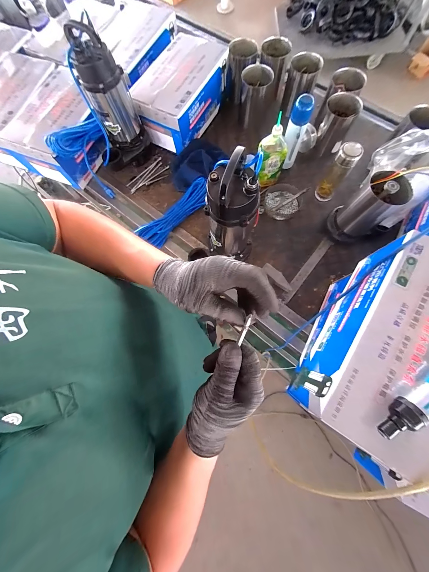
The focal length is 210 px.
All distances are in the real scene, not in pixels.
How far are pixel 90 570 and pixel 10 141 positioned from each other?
112.0 centimetres

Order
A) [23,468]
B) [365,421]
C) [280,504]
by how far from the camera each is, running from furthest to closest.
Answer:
[280,504] → [365,421] → [23,468]

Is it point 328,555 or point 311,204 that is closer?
point 311,204

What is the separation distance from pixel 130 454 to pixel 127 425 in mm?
28

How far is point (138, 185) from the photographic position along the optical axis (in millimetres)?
850

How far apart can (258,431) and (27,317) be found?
1841 mm

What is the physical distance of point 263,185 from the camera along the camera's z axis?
0.84 metres

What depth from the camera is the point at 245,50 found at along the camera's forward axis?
2.758 ft

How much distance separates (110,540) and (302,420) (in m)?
1.67

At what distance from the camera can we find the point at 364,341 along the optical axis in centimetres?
35.7

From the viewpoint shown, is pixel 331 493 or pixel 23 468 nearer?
pixel 23 468

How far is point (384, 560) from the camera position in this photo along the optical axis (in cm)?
94.6

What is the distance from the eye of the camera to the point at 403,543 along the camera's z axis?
40.82 inches

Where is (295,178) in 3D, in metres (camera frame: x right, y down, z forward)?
(0.335, -0.441, 0.842)

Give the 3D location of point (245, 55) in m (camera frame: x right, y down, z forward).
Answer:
(0.127, -0.944, 0.848)

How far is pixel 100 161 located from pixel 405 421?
1.19 metres

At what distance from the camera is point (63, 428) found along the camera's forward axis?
175 millimetres

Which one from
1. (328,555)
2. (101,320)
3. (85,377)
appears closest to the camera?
(85,377)

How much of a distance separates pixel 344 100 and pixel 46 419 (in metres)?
1.15

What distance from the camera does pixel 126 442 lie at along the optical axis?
22.5cm

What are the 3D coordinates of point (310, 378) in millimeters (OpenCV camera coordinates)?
(201, 194, 426)

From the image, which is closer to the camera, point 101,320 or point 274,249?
point 101,320

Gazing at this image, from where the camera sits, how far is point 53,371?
189mm
